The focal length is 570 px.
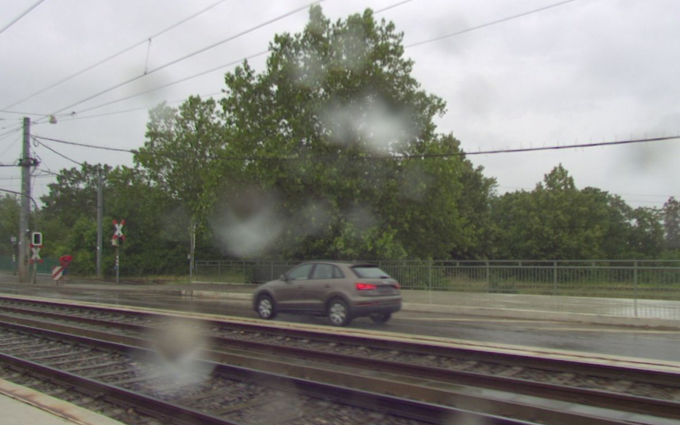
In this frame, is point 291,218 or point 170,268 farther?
point 170,268

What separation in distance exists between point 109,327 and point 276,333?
153 inches

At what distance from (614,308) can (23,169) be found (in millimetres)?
36147

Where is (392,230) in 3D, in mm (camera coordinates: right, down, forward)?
(2363, 781, 25785)

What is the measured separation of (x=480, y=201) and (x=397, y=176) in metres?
20.7

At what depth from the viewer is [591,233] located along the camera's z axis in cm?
4510

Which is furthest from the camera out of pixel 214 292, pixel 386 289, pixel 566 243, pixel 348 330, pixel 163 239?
pixel 163 239

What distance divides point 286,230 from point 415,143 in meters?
8.32

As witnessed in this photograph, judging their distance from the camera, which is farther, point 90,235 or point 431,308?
point 90,235

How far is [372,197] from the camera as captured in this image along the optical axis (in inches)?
1050

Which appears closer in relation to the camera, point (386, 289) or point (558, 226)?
point (386, 289)

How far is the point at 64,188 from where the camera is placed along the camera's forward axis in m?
77.9

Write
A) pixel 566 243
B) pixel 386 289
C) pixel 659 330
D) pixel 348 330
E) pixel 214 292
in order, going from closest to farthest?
pixel 348 330 < pixel 386 289 < pixel 659 330 < pixel 214 292 < pixel 566 243

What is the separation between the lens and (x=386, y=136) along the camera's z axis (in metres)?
26.9

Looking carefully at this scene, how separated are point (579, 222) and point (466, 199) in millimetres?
9924

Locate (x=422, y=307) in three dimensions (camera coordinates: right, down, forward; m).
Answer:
(1.83, 2.05, 12.61)

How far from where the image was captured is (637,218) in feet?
262

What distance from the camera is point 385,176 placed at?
2943 centimetres

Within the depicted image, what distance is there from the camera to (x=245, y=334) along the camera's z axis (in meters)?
11.1

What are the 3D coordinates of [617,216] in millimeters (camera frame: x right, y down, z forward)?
(32758, 492, 67655)

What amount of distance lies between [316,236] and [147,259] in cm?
2252

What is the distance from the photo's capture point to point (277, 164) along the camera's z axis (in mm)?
26706

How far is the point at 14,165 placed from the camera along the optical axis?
37.4 meters
